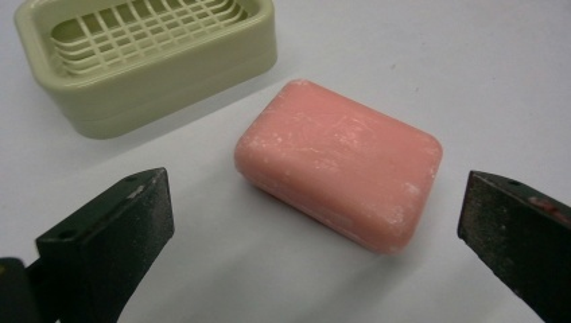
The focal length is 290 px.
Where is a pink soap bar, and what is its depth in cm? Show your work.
Pixel: (341, 160)
Edges: (252, 123), (425, 203)
Size in the image = sqrt((425 - 252)^2 + (203 - 123)^2) = 191 px
Actual size: about 7.4 cm
Distance = focal length * actual size / size in the image = 290 * 7.4 / 191 = 11.2 cm
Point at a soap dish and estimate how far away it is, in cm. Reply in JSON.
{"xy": [104, 42], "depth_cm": 16.3}
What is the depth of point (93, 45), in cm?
16.2
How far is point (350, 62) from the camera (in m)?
0.188
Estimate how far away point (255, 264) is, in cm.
12.0
